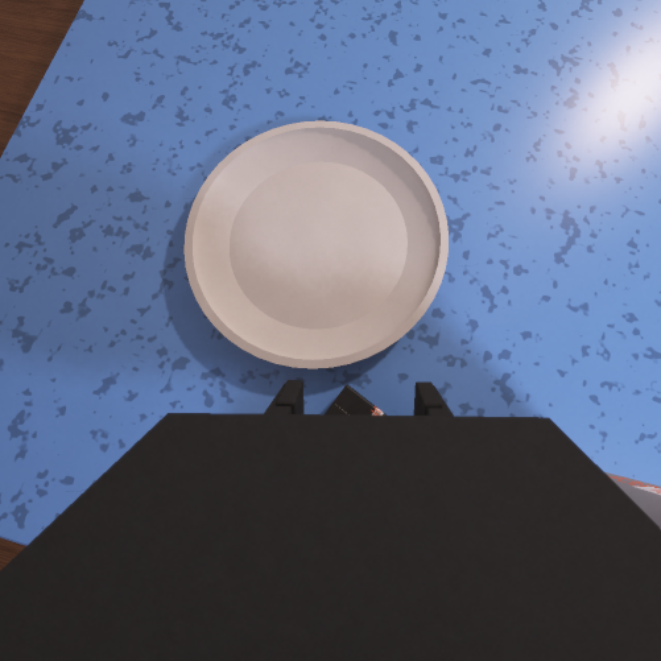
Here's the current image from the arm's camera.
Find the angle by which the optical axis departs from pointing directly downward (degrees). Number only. 10
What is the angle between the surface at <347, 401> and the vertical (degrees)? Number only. 90
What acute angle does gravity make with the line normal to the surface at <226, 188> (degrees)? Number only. 25
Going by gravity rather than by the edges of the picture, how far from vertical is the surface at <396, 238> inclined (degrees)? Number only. 90
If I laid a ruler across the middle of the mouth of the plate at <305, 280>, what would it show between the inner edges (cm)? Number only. 13
